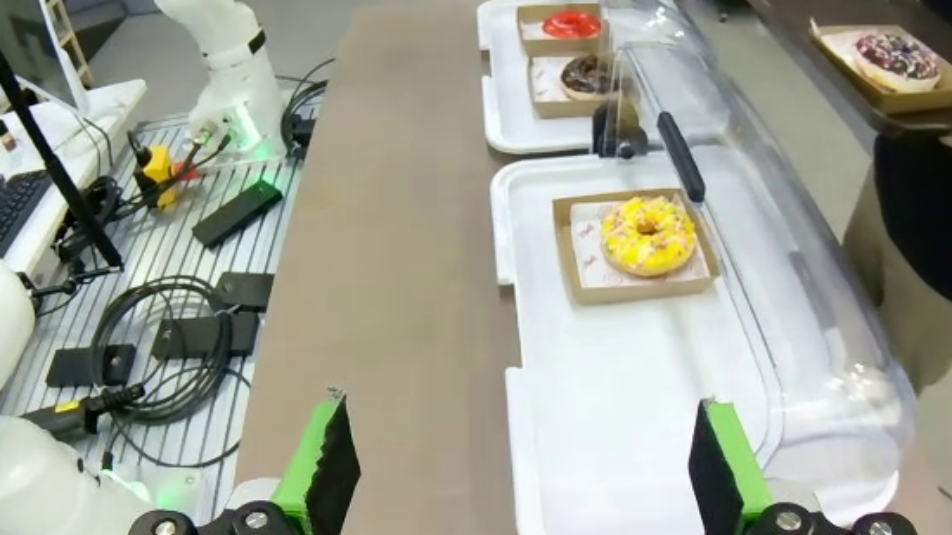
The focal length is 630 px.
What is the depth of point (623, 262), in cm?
59.4
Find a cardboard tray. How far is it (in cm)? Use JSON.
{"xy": [694, 277], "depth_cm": 57.6}
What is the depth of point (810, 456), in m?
0.327
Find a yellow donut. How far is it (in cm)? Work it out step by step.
Location: (649, 238)
Opposite edges: (603, 237), (694, 237)
Size in pixels = 694 - 603 = 91 px
Real size ≈ 9.2 cm
Depth = focal length × real size / size in pixels = 630 × 9.2 / 91 = 63.7 cm
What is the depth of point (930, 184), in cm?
61.8
